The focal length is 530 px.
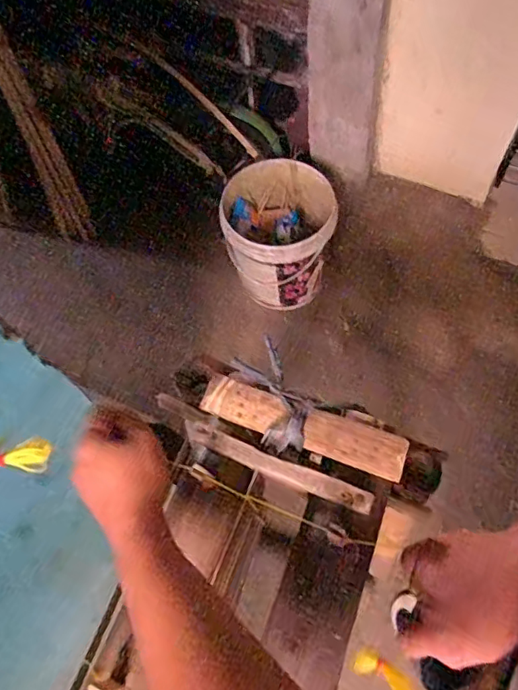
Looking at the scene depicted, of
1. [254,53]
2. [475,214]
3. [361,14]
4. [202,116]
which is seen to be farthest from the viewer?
[475,214]

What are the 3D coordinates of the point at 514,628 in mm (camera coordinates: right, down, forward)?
(213, 231, 469)

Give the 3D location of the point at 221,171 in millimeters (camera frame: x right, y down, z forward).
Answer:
(-116, -538, 1597)

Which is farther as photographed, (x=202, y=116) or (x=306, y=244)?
(x=202, y=116)

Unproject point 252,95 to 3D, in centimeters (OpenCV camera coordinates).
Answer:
(-2.0, -73.9, 148.7)

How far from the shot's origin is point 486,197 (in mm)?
1718

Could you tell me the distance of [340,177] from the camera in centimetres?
171.2

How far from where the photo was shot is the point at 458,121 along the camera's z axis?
1512 mm

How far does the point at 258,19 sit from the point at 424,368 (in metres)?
1.106

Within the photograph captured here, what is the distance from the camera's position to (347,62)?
1.326m

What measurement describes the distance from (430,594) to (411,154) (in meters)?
1.440

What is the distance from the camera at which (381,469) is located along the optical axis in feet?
1.735

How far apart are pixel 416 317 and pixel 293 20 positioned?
0.942 meters

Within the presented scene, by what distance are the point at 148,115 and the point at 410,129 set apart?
0.794 meters

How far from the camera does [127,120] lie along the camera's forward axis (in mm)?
1527

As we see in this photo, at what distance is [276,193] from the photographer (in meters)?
1.475

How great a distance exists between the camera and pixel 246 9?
124.9 centimetres

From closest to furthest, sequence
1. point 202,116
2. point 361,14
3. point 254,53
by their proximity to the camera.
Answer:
point 361,14
point 254,53
point 202,116

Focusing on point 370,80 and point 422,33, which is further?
point 370,80

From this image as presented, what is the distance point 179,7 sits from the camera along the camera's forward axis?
1.318 m

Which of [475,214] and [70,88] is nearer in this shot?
[70,88]

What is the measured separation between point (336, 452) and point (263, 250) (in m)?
0.844

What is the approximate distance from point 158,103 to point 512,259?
4.027ft
